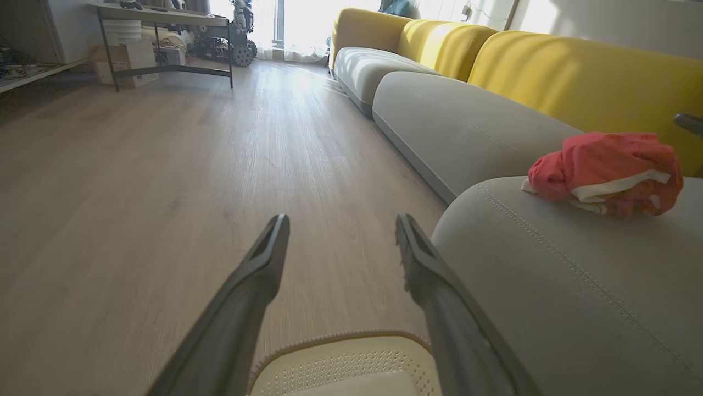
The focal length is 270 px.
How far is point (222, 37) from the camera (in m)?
2.905
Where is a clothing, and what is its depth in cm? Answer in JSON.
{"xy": [603, 165], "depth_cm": 39.0}
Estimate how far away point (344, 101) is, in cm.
222.3
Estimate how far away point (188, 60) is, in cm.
272.3
